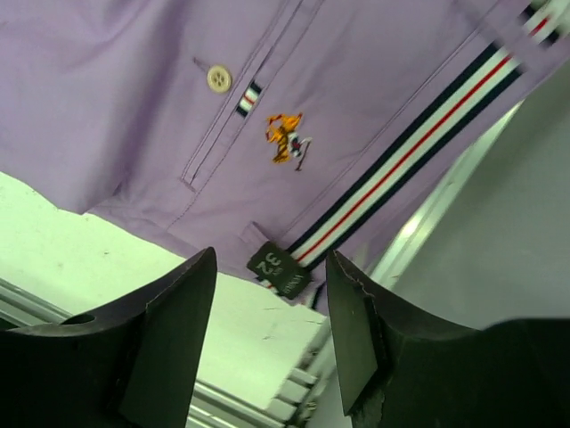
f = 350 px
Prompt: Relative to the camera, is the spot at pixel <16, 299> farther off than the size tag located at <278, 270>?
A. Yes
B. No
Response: A. Yes

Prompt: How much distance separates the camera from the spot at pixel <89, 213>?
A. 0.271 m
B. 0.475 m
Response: A. 0.271 m

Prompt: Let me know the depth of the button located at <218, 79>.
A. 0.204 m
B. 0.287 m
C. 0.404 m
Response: A. 0.204 m

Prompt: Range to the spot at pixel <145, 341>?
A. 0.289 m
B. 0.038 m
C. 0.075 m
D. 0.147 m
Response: C. 0.075 m

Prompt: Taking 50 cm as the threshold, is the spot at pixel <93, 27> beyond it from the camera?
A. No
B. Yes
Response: A. No

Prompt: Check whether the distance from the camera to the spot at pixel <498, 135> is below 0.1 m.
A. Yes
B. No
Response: B. No

